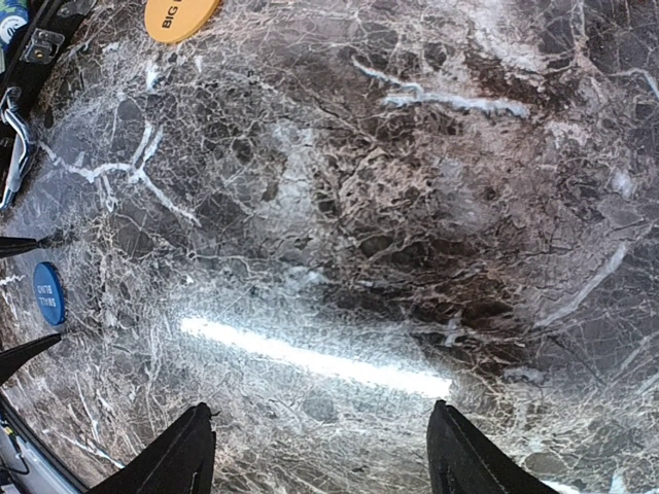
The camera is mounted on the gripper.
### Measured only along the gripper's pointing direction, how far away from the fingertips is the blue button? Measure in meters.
About 0.108 m.

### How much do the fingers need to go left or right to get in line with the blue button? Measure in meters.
Close to 0.200 m to the left.

